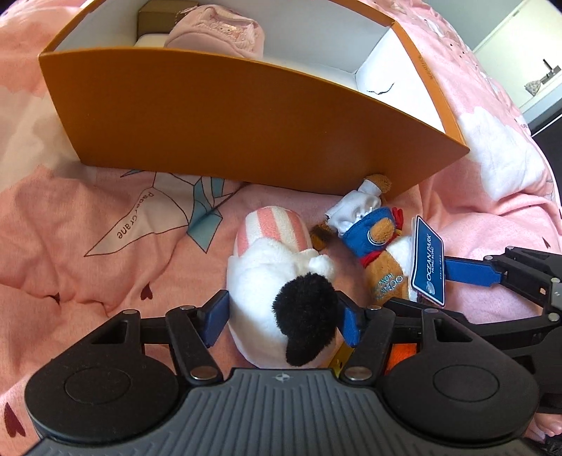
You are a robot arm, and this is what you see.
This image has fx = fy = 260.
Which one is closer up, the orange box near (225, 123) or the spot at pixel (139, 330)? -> The spot at pixel (139, 330).
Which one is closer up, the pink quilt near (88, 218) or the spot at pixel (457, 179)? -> The pink quilt near (88, 218).
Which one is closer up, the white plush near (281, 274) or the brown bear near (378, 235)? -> The white plush.
